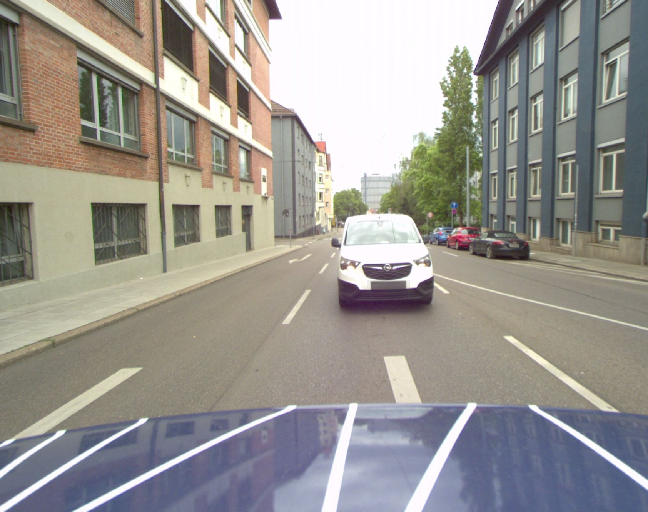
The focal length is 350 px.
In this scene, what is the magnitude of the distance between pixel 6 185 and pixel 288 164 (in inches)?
1296

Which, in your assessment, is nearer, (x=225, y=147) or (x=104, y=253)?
(x=104, y=253)

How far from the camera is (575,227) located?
15.2 meters

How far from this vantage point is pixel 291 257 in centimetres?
2043

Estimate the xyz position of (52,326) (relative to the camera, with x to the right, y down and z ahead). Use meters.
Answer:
(-4.67, 1.19, 6.67)

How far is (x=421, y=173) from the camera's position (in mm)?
46752

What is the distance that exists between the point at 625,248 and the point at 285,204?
31.6 meters

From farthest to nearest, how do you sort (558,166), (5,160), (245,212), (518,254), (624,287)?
(245,212), (558,166), (518,254), (624,287), (5,160)

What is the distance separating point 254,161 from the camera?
22.8 metres

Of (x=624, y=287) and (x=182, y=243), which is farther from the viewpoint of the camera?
(x=182, y=243)

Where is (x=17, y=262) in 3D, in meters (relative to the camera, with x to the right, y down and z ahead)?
(-6.05, 0.10, 7.59)

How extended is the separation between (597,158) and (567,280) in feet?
24.4

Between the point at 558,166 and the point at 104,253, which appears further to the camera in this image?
the point at 558,166

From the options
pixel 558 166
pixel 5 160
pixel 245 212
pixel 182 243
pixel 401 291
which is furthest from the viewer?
pixel 245 212

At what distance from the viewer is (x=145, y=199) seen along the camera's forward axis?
11.3 m

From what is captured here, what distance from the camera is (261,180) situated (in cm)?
2442

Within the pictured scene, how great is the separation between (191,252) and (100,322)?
7551 millimetres

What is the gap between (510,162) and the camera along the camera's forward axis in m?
22.1

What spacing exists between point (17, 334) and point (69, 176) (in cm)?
393

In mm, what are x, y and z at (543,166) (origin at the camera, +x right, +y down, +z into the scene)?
(12074, -4908, 17855)

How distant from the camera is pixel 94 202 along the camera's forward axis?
9.18 meters

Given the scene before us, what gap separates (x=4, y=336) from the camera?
6.06m

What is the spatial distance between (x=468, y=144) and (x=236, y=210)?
92.3 feet
